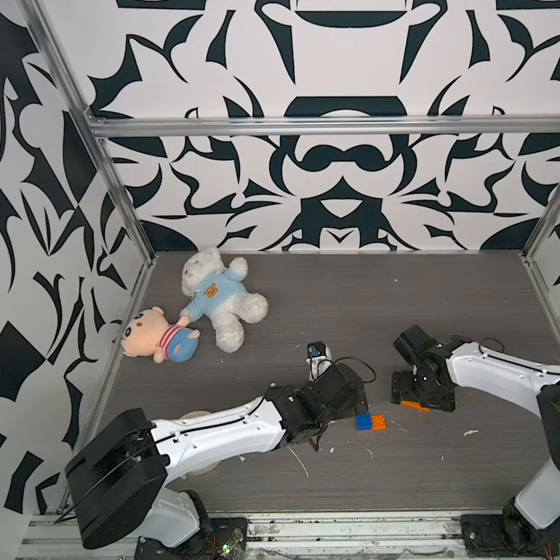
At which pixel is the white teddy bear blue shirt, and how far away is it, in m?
(227, 303), 1.016 m
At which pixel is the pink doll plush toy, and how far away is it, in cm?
(178, 343), 93.7 cm
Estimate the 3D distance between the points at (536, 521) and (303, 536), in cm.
40.9
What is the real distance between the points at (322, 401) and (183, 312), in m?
0.559
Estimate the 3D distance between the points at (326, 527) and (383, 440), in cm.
20.9
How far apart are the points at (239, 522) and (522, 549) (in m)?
0.500
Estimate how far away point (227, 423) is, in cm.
50.9
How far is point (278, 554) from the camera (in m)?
0.740
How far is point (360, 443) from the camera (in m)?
0.869
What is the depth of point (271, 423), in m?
0.549
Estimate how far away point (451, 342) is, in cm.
68.9
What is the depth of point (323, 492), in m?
0.807
